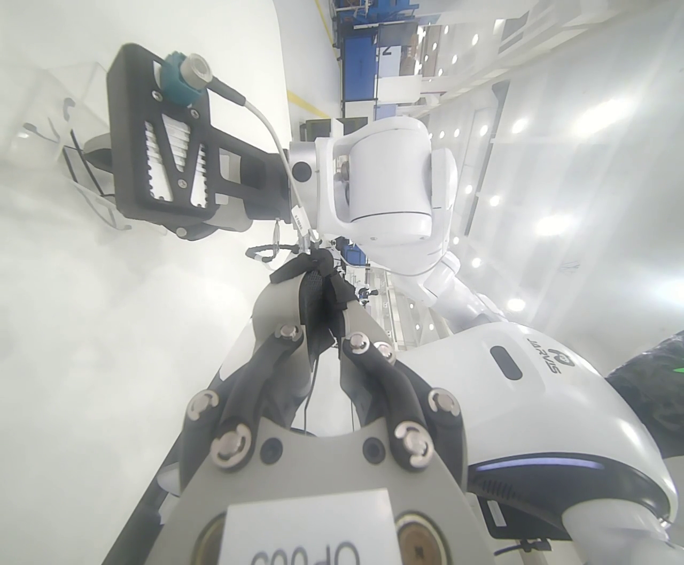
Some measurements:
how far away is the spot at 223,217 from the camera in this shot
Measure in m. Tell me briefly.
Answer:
0.20 m.
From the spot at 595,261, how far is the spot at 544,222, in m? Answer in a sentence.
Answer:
The distance is about 1.00 m.
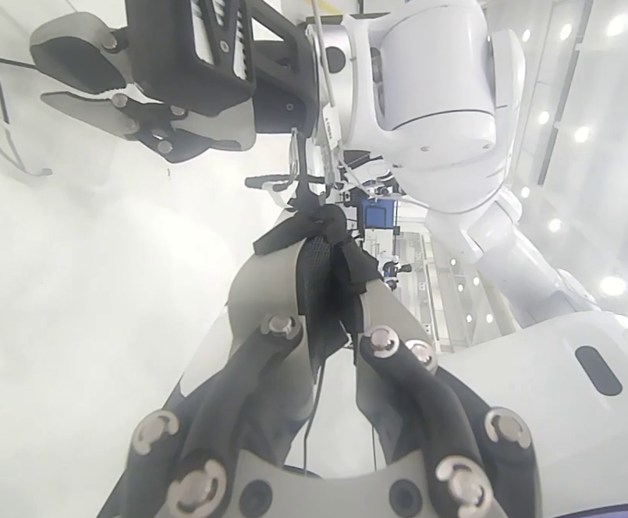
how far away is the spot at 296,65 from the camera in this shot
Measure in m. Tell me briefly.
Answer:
0.19 m.
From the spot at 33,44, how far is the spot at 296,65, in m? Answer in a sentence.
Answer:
The distance is about 0.15 m.
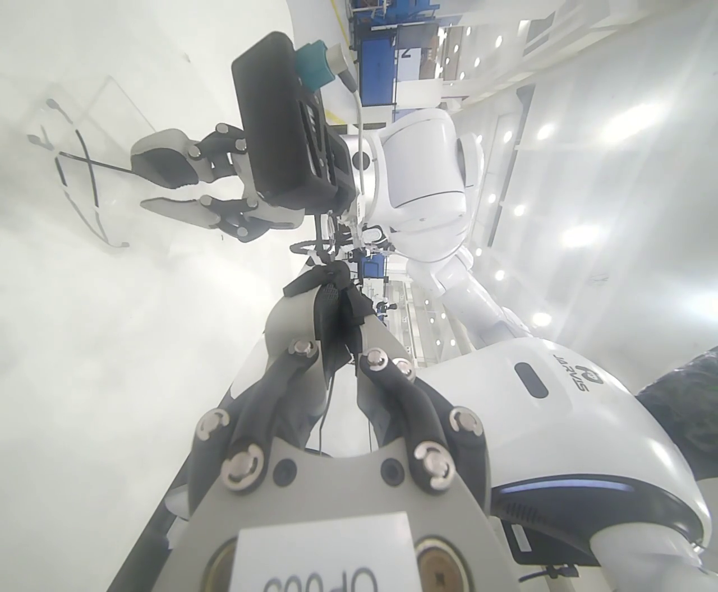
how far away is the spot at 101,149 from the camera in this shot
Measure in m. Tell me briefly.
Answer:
0.21 m.
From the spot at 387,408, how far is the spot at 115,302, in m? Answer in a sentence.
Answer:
The distance is about 0.26 m.
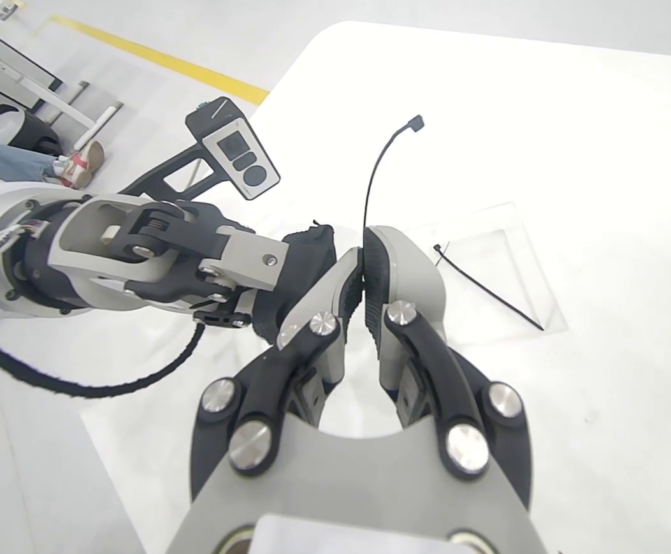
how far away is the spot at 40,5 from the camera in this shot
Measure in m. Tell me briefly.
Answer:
3.41 m.
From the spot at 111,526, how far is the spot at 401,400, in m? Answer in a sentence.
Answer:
The distance is about 1.58 m.
